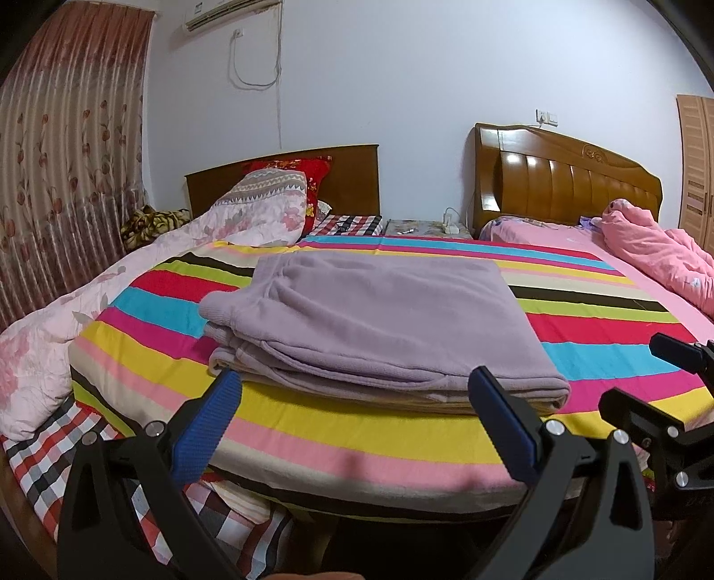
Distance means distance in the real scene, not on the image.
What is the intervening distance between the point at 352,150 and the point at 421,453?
1.674 meters

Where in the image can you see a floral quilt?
[54,339]

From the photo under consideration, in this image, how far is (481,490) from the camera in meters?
0.141

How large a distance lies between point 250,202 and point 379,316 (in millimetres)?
1340

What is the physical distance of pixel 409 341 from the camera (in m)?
0.210

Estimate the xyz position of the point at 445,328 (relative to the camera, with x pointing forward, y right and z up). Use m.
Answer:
(0.225, 0.076, -0.029)

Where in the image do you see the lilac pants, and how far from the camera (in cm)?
(379, 321), 23.6 cm

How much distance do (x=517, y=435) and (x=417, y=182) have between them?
170.9 cm

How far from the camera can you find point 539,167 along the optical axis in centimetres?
124.4

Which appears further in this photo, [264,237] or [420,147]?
[420,147]

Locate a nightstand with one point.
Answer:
[429, 228]

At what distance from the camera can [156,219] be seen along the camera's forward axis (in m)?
1.524

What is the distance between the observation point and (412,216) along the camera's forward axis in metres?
1.678

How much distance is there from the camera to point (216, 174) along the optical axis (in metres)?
1.684

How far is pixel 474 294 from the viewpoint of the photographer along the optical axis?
0.848 ft

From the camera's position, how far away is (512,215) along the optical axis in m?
1.356

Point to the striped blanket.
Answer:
(603, 330)

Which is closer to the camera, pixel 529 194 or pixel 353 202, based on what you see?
pixel 529 194

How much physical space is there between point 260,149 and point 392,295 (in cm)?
180.2

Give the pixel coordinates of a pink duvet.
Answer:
(661, 254)

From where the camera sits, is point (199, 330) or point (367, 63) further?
point (367, 63)

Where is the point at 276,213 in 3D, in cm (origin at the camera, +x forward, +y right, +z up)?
(121.6, -36.9, 37.7)
